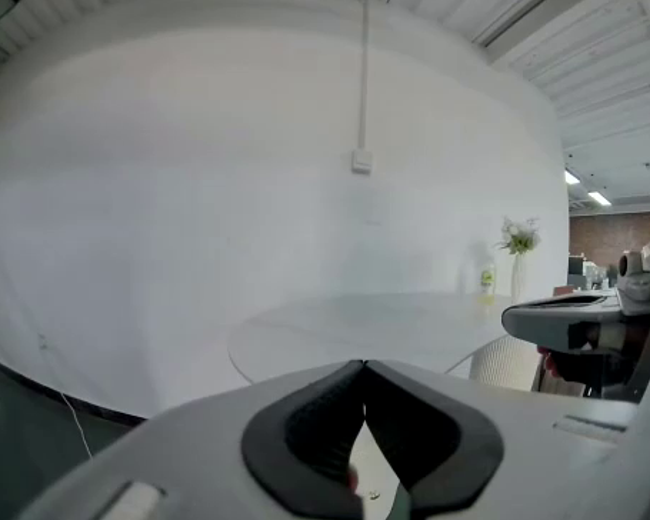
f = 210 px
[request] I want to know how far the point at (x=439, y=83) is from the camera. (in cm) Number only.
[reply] 92.7
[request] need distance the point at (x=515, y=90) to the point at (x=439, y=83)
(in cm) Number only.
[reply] 87.3
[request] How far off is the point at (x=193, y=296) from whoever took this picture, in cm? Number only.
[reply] 82.5
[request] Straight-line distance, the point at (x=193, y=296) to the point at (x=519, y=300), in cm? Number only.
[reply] 136.1
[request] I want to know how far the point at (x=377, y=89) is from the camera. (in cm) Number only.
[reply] 88.2
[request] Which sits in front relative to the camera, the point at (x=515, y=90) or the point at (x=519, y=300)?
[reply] point at (x=519, y=300)
